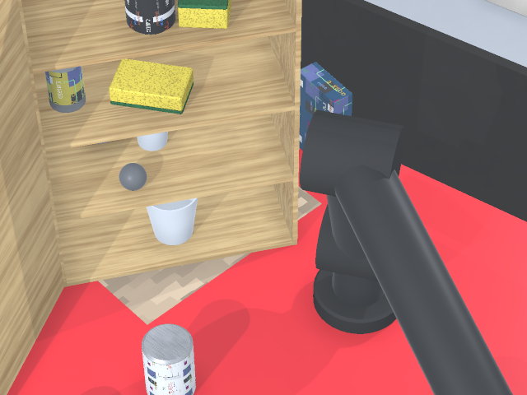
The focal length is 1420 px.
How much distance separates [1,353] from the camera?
2047 millimetres

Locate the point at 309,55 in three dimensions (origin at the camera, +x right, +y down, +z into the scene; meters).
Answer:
(0.087, -0.271, 2.702)

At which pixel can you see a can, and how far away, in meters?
(169, 360), 2.013 meters

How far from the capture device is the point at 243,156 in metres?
2.23

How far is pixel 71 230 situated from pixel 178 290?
220 millimetres

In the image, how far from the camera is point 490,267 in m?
2.28

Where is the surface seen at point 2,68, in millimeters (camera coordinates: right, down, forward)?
(-338, -167, 1838)

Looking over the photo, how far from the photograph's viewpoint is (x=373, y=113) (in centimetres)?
269.7

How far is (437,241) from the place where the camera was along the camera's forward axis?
231.7cm

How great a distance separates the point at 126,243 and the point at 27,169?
1.148 feet

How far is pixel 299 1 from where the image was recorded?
1953 millimetres

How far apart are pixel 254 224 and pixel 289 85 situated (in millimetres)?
317

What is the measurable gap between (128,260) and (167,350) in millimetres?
293

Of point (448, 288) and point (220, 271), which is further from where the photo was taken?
point (220, 271)

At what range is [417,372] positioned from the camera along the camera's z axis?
83.98 inches

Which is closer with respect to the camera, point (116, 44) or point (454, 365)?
point (454, 365)

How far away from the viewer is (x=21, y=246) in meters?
2.04

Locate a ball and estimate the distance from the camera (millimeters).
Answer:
(132, 176), 2151 millimeters
